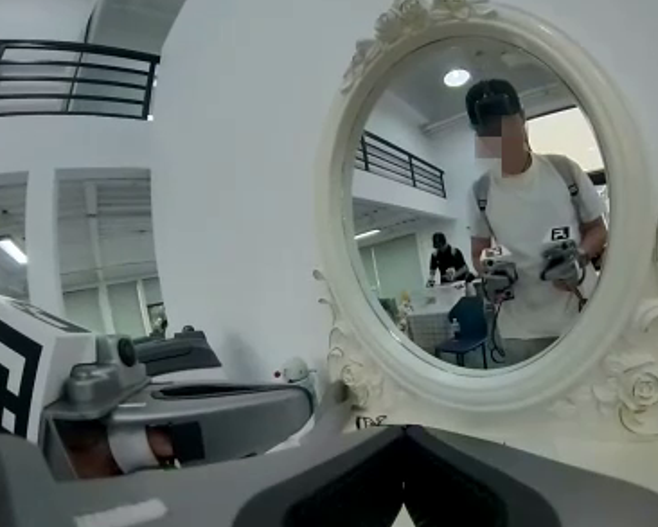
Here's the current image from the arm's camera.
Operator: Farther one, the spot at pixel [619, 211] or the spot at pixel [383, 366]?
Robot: It's the spot at pixel [383, 366].
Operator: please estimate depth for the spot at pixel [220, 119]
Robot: Around 90.7 cm.
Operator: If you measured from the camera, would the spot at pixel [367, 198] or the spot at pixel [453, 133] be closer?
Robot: The spot at pixel [453, 133] is closer to the camera.
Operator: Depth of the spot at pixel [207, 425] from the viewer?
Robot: Roughly 10.9 cm from the viewpoint.
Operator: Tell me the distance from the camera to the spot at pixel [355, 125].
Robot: Its depth is about 52.5 cm.
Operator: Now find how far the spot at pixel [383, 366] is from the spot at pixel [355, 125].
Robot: Looks like 47.2 cm.
